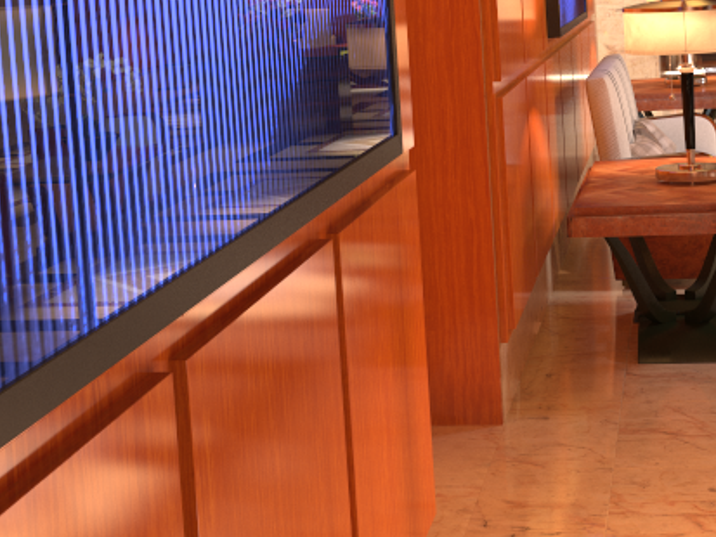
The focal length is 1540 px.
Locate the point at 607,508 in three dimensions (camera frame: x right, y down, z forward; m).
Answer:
(0.67, 0.63, 4.19)

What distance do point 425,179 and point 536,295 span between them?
143 centimetres

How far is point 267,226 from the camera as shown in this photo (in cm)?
190

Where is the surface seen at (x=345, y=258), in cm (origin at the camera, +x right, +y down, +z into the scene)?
(-2, -2, 259)

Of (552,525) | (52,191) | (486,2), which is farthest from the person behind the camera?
(486,2)

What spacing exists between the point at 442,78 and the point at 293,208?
2836 mm

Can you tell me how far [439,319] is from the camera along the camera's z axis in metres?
4.95

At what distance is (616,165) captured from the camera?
630 centimetres

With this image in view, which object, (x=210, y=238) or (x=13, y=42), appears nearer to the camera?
(x=13, y=42)

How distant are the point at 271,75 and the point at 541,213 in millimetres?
4123

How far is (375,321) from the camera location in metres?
2.82

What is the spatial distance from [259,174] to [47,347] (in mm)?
655

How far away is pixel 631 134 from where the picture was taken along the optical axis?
7248 millimetres

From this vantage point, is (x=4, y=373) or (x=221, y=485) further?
(x=221, y=485)

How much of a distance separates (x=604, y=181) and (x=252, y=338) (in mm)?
4026

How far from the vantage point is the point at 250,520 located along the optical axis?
202 centimetres

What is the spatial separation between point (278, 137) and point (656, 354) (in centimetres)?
381

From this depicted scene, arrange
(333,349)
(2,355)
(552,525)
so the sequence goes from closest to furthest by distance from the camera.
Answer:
(2,355), (333,349), (552,525)

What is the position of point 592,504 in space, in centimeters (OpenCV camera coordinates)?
(63, 63, 422)

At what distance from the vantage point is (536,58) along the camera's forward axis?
6242mm

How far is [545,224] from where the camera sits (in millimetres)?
6120

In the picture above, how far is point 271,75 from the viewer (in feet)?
6.41
